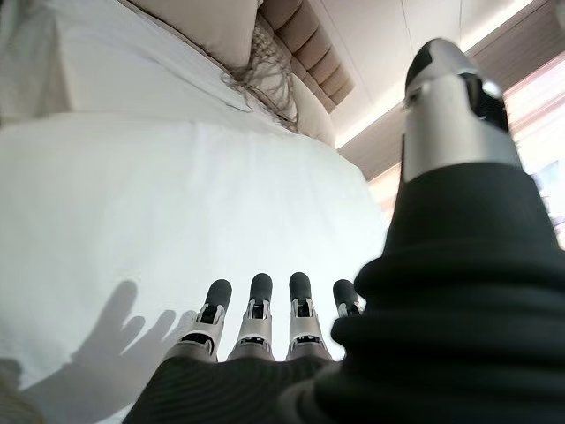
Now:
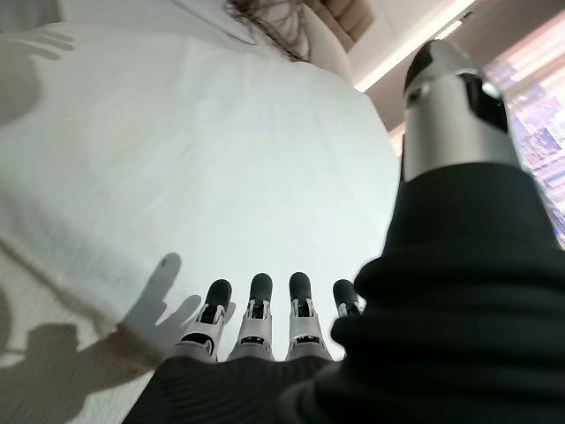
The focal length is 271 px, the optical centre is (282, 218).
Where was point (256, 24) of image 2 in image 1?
[250, 91]
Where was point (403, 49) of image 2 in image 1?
[377, 110]
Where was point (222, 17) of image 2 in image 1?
[221, 87]
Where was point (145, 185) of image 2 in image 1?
[156, 294]
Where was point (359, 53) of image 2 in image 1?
[339, 114]
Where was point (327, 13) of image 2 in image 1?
[312, 80]
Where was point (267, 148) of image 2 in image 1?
[272, 231]
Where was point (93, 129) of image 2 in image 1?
[104, 232]
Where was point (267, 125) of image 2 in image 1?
[270, 206]
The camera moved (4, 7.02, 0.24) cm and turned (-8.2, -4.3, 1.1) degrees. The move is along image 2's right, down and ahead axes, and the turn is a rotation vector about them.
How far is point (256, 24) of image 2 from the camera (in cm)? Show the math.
Same point in image 1: (250, 91)
Lens distortion: small
With the camera's turn undone = (250, 91) rotated by (8.2, 4.3, -1.1) degrees = (266, 42)
Parallax in y = 42 - 24 = 18 px
Pixels from centre = 42 - 218 = -176 px
Depth = (focal length · move down - pixels from centre · move ahead) / parallax = (271 · 7.02 - (-176) · 0.24) / 18 = (1902.42 - (-42.24)) / 18 = 1944.66 / 18 = 108.0 cm
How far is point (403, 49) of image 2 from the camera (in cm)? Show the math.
Same point in image 1: (377, 110)
Lens distortion: small
With the camera's turn undone = (377, 110) rotated by (8.2, 4.3, -1.1) degrees = (406, 55)
Parallax in y = 55 - 49 = 6 px, too small to triangulate
Depth by eye ≈ 261.0 cm
